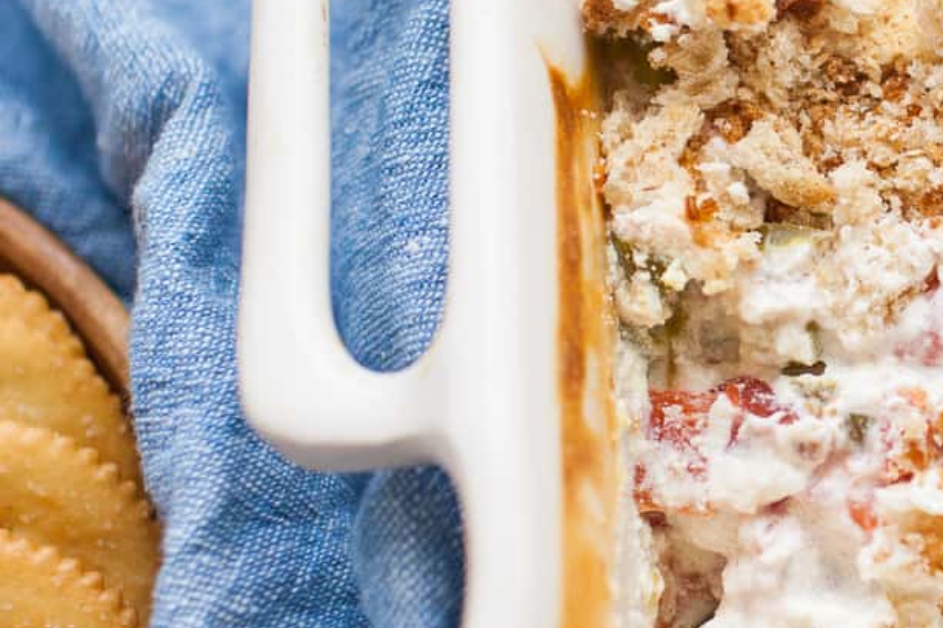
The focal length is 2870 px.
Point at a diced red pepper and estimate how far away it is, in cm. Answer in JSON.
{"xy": [693, 419], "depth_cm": 36.7}
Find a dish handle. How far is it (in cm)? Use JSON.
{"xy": [299, 126], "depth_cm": 35.9}
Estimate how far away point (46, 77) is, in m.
0.437
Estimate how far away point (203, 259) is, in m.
0.407
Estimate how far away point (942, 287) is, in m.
0.363
